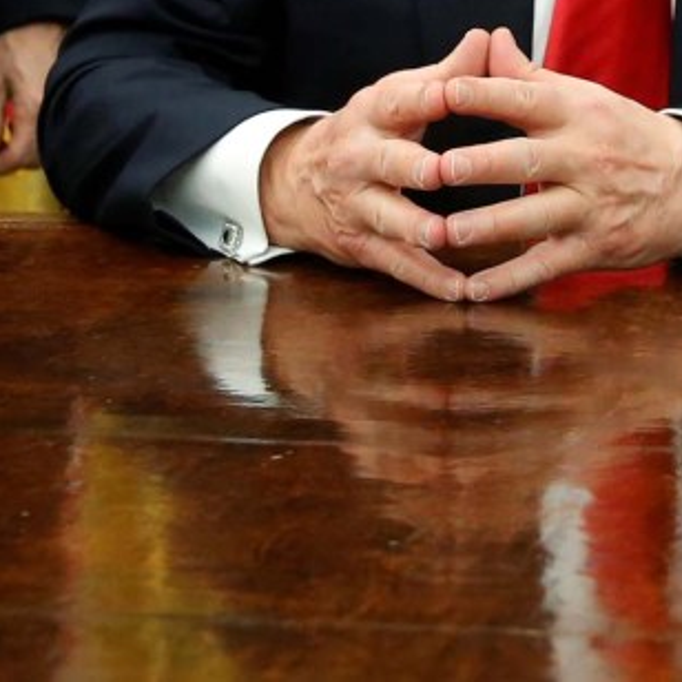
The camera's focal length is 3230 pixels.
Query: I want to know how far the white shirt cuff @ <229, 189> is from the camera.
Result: approximately 165.1 centimeters
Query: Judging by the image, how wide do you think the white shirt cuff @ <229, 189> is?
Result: approximately 7.5 centimeters
